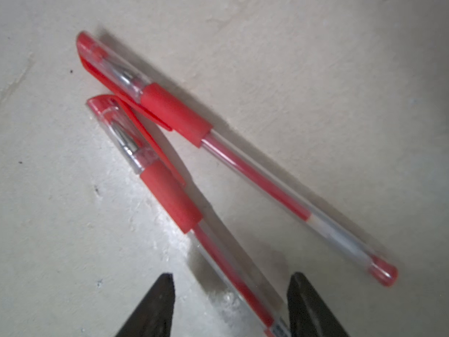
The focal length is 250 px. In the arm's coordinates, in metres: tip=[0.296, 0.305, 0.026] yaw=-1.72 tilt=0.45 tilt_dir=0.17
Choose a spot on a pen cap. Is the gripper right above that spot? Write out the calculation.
Pen cap: pixel (122, 131)
Where the gripper would land: (235, 280)
Offset right in the picture ≈ -0.047 m
Offset up in the picture ≈ 0.059 m
Picture right, in the arm's axes = (cos(yaw), sin(yaw)) = (cos(-1.72), sin(-1.72)) = (-0.149, -0.989)
Picture up, in the arm's axes = (-sin(yaw), cos(yaw)) = (0.989, -0.149)
Move = offset right × picture right + offset up × picture up = -0.047 × (-0.149, -0.989) + 0.059 × (0.989, -0.149) = (0.065, 0.038) m
Goal = tip + move = (0.296, 0.305) + (0.065, 0.038) = (0.361, 0.343) m
Distance to move = √(0.065² + 0.038²) = 0.075 m
Lined up (within 0.02 m)? 0.075 ≥ 0.02, so no
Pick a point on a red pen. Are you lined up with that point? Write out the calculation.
Red pen: pixel (134, 88)
Where the gripper would land: (235, 280)
Offset right in the picture ≈ -0.040 m
Offset up in the picture ≈ 0.074 m
Picture right, in the arm's axes = (cos(yaw), sin(yaw)) = (cos(-1.72), sin(-1.72)) = (-0.149, -0.989)
Picture up, in the arm's axes = (-sin(yaw), cos(yaw)) = (0.989, -0.149)
Move = offset right × picture right + offset up × picture up = -0.040 × (-0.149, -0.989) + 0.074 × (0.989, -0.149) = (0.079, 0.029) m
Goal = tip + move = (0.296, 0.305) + (0.079, 0.029) = (0.375, 0.334) m
Distance to move = √(0.079² + 0.029²) = 0.084 m
Lined up (within 0.02 m)? 0.084 ≥ 0.02, so no
